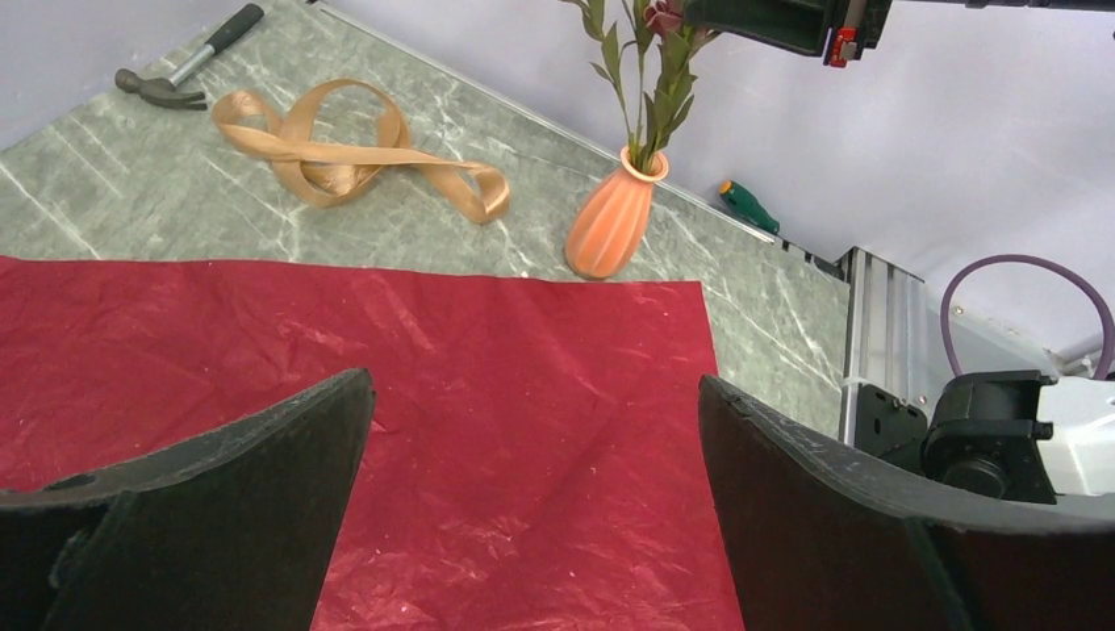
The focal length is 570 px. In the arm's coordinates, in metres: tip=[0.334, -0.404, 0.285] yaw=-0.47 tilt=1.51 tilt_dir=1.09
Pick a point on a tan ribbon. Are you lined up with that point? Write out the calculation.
Tan ribbon: pixel (326, 171)
Going straight down, the gripper lands at: (436, 580)
Offset right in the picture ≈ -0.136 m
Offset up in the picture ≈ 0.303 m
Picture right, in the arm's axes = (cos(yaw), sin(yaw)) = (cos(-0.47), sin(-0.47)) = (0.892, -0.453)
Picture up, in the arm's axes = (-sin(yaw), cos(yaw)) = (0.453, 0.892)
Move = offset right * picture right + offset up * picture up = -0.136 * (0.892, -0.453) + 0.303 * (0.453, 0.892) = (0.016, 0.332) m
New position = tip + move = (0.334, -0.404) + (0.016, 0.332) = (0.350, -0.072) m
Length of the move = sqrt(0.016^2 + 0.332^2) = 0.332 m
Lined up (within 0.02 m)? 0.332 >= 0.02, so no
